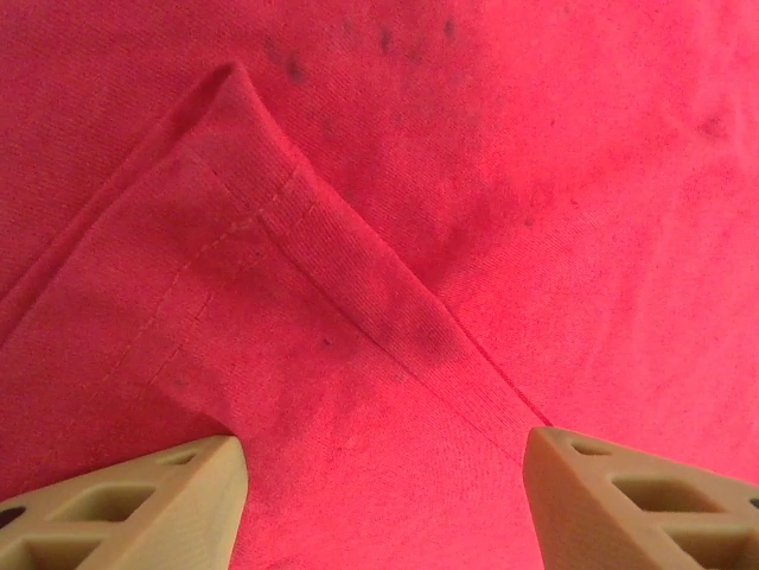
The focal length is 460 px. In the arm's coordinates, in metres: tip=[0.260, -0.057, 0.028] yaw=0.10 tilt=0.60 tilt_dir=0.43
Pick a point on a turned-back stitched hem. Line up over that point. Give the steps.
Turned-back stitched hem: at (298, 238)
Spot straight below the gripper: (360, 433)
Offset right in the picture ~ -0.012 m
Offset up in the picture ~ 0.043 m
Picture right, in the arm's axes = (cos(yaw), sin(yaw)) = (cos(0.10), sin(0.10)) = (0.995, 0.100)
Picture up, in the arm's axes = (-sin(yaw), cos(yaw)) = (-0.100, 0.995)
Move = offset right * picture right + offset up * picture up = -0.012 * (0.995, 0.100) + 0.043 * (-0.100, 0.995) = (-0.016, 0.042) m
Target = tip + move = (0.260, -0.057) + (-0.016, 0.042) = (0.244, -0.015) m
Distance to move = sqrt((-0.016)**2 + 0.042**2) = 0.045 m
Lined up to begin with (within 0.02 m)? 0.045 >= 0.02, so no
